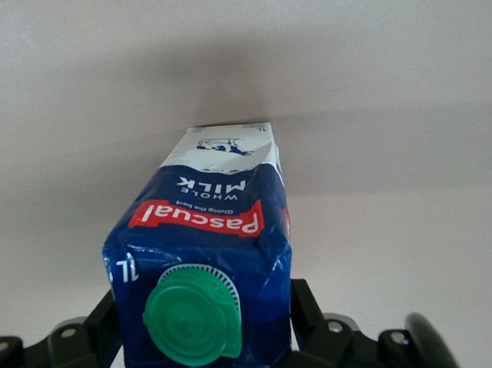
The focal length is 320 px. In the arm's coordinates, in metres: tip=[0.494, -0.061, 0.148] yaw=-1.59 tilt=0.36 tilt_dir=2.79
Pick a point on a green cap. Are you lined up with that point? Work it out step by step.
Green cap: pixel (192, 317)
Spot straight below the gripper: (239, 167)
Offset right in the picture ≈ 0.003 m
Offset up in the picture ≈ 0.040 m, after correcting for the viewing angle (in raw pixels, the point is below the landing spot)
Picture right, in the arm's axes = (cos(yaw), sin(yaw)) = (cos(-1.59), sin(-1.59)) = (-0.019, -1.000)
Picture up, in the arm's axes = (-sin(yaw), cos(yaw)) = (1.000, -0.019)
Move = offset right * picture right + offset up * picture up = 0.003 * (-0.019, -1.000) + 0.040 * (1.000, -0.019) = (0.040, -0.004) m
Goal = tip + move = (0.494, -0.061) + (0.040, -0.004) = (0.534, -0.065) m
Length of the move = sqrt(0.040^2 + (-0.004)^2) = 0.040 m
Lined up (within 0.02 m)? 0.040 >= 0.02, so no
